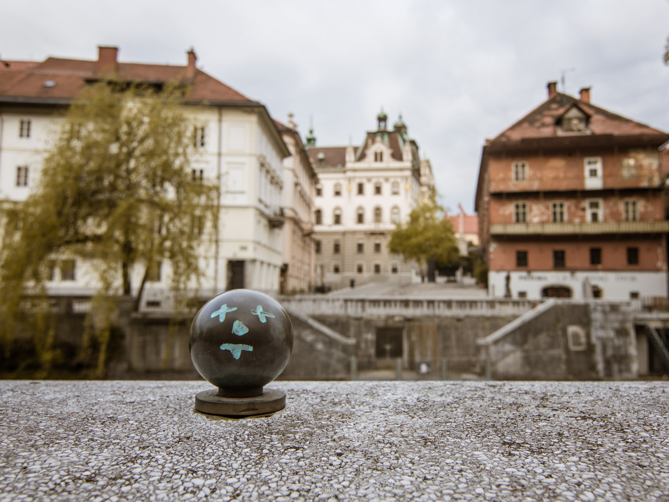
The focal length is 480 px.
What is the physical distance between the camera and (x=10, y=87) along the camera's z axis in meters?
31.7

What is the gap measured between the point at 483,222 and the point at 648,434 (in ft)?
145

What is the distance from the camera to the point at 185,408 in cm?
692

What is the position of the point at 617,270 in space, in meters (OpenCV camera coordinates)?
(20.10, 1.37, 33.97)

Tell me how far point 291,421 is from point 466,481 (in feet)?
8.58

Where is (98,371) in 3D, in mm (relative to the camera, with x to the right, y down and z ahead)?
(-9715, 4978, 19719)

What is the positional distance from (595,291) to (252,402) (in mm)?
33989

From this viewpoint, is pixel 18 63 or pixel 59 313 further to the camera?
pixel 18 63

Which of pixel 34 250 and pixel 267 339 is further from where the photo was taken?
pixel 34 250

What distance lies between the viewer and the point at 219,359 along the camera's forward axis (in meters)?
6.31

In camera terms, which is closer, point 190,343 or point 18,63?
point 190,343

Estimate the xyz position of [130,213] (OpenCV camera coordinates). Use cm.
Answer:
(-801, -148, 1880)

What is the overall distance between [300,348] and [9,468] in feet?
57.6

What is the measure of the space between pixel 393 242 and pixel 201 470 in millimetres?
50977

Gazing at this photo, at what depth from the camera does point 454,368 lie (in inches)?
892

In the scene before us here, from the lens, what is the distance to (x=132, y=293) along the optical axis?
25375 millimetres

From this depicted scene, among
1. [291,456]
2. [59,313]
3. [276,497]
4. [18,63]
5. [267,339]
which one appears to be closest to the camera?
[276,497]

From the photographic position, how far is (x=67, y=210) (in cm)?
1867

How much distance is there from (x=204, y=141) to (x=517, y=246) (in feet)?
76.5

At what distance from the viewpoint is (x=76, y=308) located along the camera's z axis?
22.0 metres

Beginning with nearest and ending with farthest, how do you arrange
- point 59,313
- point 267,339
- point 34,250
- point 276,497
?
point 276,497
point 267,339
point 34,250
point 59,313

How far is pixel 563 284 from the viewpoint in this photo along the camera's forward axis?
34.4 metres

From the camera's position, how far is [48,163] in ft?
61.1
